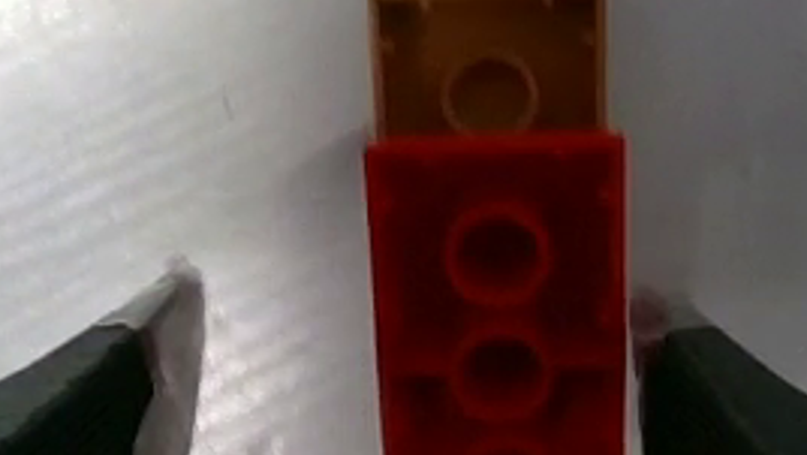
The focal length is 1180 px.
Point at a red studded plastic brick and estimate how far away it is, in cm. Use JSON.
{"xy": [495, 230], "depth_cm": 14.8}
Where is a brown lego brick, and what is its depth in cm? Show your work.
Pixel: (468, 55)
Edges: (375, 61), (604, 54)
Size in pixels = sqrt((604 - 375)^2 + (61 - 54)^2) = 229 px
Actual size ≈ 3.1 cm
Depth = focal length * actual size / size in pixels = 1180 * 3.1 / 229 = 16.0 cm
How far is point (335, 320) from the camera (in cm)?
18.2
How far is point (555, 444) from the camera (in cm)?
15.4
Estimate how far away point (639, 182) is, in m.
0.17
